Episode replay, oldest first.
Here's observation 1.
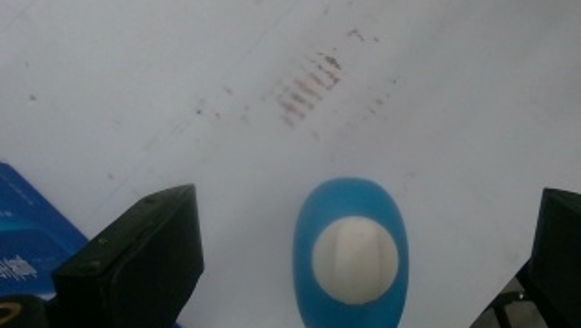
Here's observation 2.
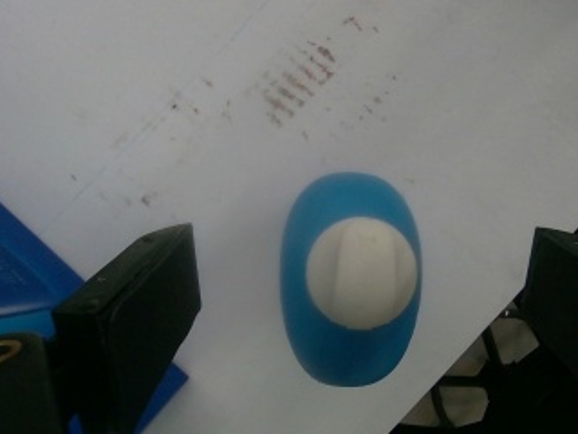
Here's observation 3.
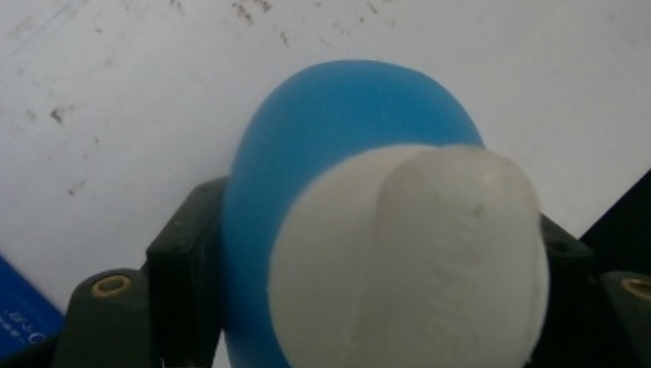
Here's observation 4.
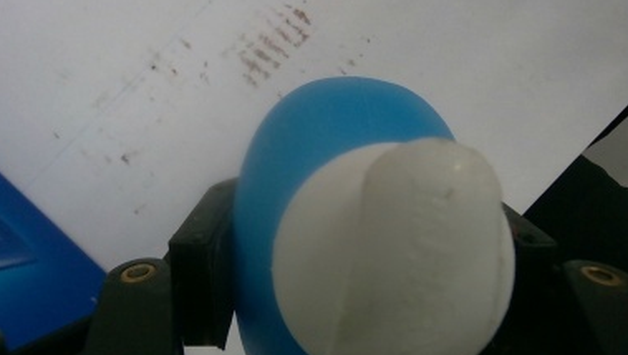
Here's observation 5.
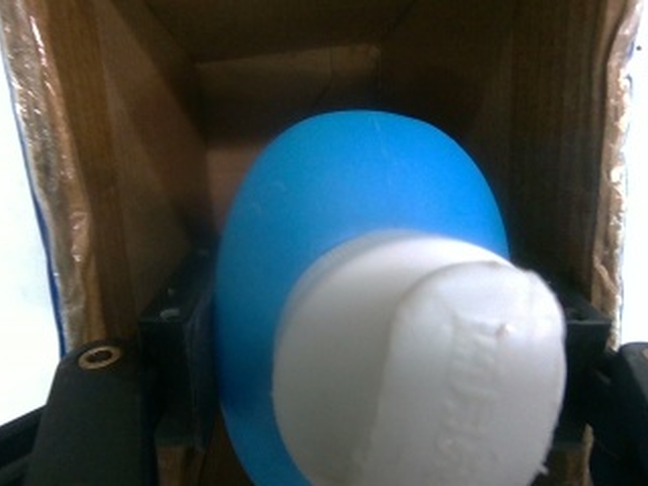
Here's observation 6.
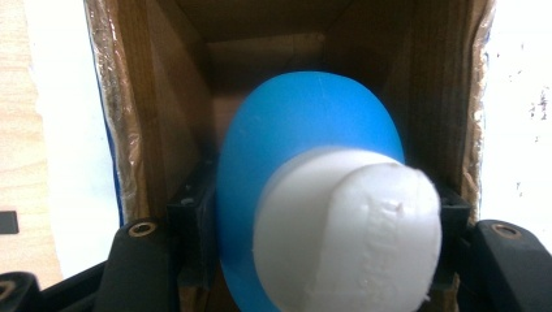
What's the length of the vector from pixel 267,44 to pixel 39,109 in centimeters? 19.3
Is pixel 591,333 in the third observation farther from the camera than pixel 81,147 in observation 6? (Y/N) N
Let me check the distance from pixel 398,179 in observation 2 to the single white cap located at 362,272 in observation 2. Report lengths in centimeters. 21.0
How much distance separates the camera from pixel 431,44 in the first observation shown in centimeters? 34.7
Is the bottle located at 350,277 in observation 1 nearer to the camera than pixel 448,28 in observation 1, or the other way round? bottle located at 350,277 in observation 1
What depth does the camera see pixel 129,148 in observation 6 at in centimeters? 7.1
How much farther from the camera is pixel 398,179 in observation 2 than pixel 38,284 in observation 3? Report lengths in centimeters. 8.0
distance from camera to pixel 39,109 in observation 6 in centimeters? 22.9
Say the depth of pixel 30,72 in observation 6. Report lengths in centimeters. 22.7
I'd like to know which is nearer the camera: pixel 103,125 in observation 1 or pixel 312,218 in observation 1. pixel 312,218 in observation 1
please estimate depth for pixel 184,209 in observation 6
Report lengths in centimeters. 6.9
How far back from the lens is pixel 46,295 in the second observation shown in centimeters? 25.8
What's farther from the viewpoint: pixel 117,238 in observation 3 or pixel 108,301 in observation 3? pixel 117,238 in observation 3
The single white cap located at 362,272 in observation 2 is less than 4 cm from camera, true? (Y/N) N
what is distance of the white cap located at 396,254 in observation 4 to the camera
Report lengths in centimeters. 5.7
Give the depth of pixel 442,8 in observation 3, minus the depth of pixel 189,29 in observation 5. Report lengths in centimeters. 7.9
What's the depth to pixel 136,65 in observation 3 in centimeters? 22.0
